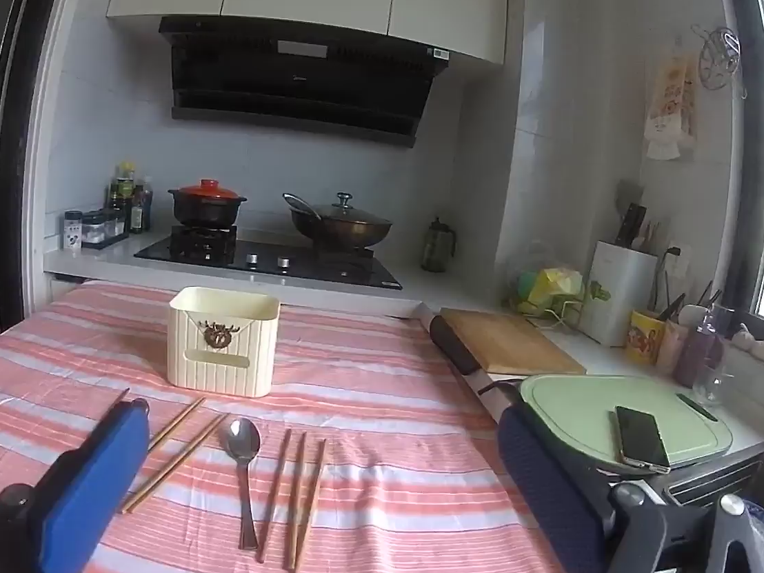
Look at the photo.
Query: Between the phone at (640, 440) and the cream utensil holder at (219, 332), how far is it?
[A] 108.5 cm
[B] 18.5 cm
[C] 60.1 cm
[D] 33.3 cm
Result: [C] 60.1 cm
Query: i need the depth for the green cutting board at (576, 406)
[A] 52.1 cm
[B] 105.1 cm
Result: [A] 52.1 cm
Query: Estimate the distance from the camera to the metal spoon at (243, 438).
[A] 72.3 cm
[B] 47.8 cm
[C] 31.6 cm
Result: [B] 47.8 cm
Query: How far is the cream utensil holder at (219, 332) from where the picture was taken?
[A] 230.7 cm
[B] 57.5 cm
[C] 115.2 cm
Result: [B] 57.5 cm
